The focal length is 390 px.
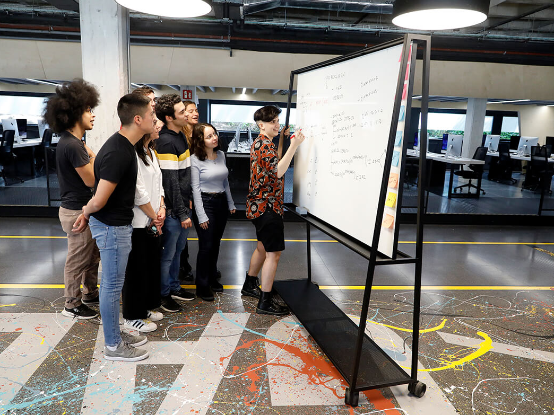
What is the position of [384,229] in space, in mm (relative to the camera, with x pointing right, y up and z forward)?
(571, -116, 2098)

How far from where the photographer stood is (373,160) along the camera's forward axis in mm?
2139

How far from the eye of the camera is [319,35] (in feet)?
22.1

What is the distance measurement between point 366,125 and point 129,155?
1344 mm

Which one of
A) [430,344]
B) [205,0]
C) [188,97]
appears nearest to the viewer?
[205,0]

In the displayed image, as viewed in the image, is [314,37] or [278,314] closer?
[278,314]

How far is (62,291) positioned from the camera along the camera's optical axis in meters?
3.47

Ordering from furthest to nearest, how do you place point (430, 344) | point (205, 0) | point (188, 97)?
point (188, 97), point (430, 344), point (205, 0)

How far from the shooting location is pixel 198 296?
343 centimetres

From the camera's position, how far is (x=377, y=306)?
342 centimetres

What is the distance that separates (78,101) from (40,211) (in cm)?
393

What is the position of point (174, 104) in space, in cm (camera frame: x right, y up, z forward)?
(-75, 76, 287)

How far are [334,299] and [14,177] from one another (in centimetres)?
811

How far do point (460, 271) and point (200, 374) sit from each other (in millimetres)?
3177

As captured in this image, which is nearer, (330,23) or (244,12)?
(244,12)

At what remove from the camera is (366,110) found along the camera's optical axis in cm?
222

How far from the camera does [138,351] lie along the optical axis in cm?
252

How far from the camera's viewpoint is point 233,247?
189 inches

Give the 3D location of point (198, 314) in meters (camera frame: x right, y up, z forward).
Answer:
(-0.62, -0.85, 3.13)

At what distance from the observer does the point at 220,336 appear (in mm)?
2810

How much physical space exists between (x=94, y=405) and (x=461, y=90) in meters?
7.49

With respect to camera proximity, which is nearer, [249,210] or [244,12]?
[249,210]

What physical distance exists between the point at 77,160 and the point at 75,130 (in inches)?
10.4
